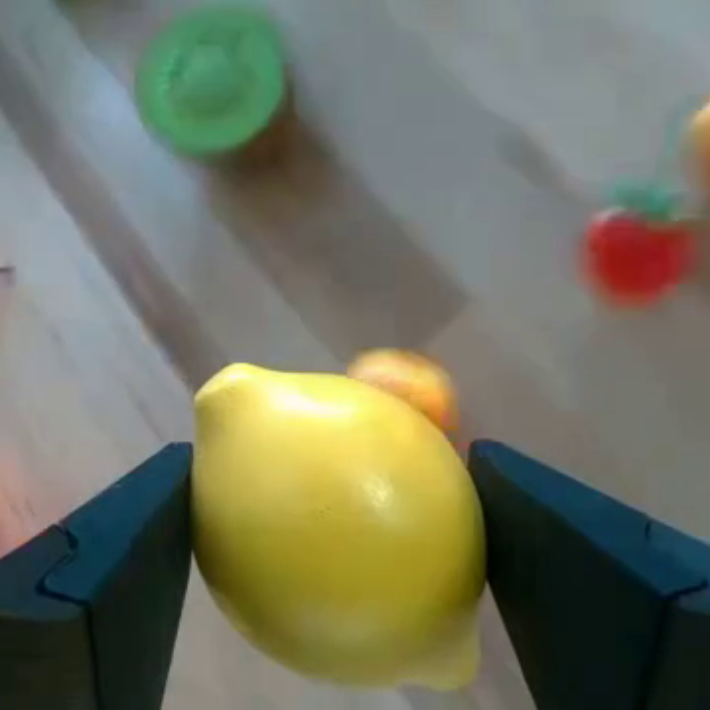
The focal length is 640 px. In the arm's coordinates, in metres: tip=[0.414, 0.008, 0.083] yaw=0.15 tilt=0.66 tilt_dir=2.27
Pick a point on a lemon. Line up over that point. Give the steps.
Lemon: at (336, 499)
Spot straight below the gripper: (343, 464)
Error right in the image ≈ 0.007 m
Error up in the image ≈ -0.005 m
Image right, in the arm's axes = (cos(yaw), sin(yaw)) = (cos(0.15), sin(0.15)) = (0.989, 0.149)
Image up, in the arm's axes = (-sin(yaw), cos(yaw)) = (-0.149, 0.989)
Move = error right × image right + error up × image up = 0.007 × (0.989, 0.149) + (-0.005) × (-0.149, 0.989) = (0.008, -0.004) m
Goal = tip + move = (0.414, 0.008) + (0.008, -0.004) = (0.422, 0.004) m
Distance to move = √(0.008² + (-0.004)²) = 0.009 m
Lined up to begin with (within 0.02 m)? 0.009 < 0.02, so yes
